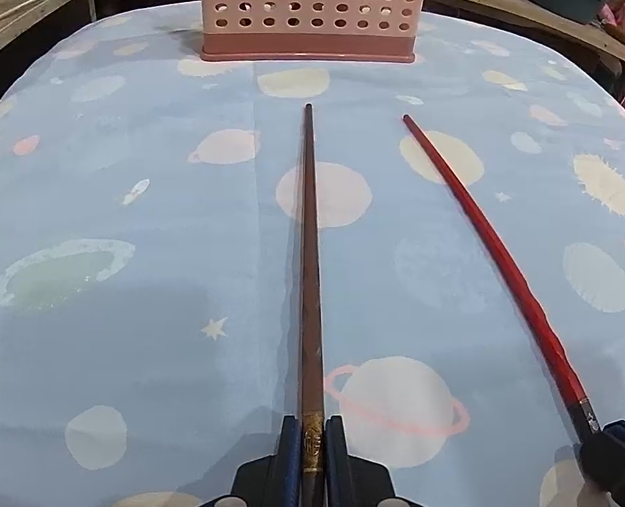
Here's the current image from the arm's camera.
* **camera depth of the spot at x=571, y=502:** 11.0 cm
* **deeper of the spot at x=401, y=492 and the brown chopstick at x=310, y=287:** the brown chopstick at x=310, y=287
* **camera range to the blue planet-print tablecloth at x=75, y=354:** 13.8 cm
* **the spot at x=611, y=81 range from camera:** 73.7 cm
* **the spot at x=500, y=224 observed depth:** 20.2 cm
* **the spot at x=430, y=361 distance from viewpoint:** 14.7 cm
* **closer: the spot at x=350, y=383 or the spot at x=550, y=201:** the spot at x=350, y=383
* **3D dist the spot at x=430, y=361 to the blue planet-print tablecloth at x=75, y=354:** 13.7 cm
